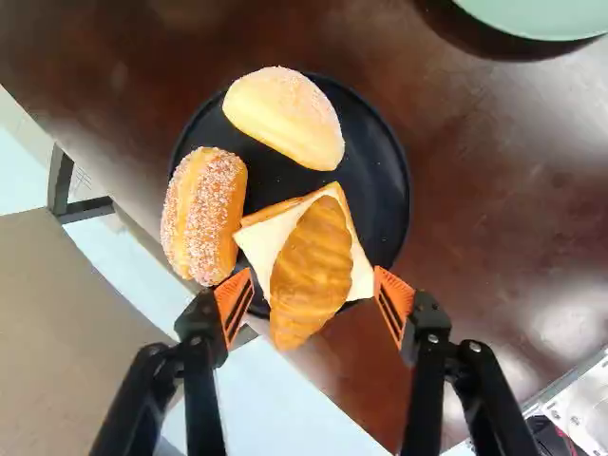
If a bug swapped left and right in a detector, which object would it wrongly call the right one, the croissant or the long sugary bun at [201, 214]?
the long sugary bun
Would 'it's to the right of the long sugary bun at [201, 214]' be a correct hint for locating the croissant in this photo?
yes
